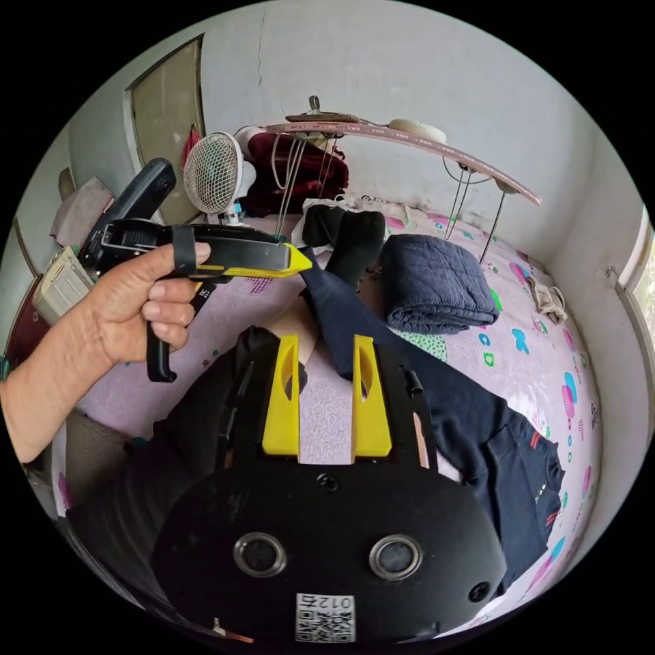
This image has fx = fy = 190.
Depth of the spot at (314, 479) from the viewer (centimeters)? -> ~4.6 centimetres
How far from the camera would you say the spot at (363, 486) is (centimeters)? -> ~4.4 centimetres
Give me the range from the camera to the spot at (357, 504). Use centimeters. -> ~4.0 centimetres
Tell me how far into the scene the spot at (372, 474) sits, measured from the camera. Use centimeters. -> ~4.7 centimetres
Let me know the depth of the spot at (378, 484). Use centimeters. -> ~4.4 centimetres
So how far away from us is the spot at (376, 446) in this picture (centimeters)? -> ~6.1 centimetres
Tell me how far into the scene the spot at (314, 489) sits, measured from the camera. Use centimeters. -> ~4.3 centimetres
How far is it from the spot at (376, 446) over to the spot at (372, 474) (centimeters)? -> ~1.5 centimetres
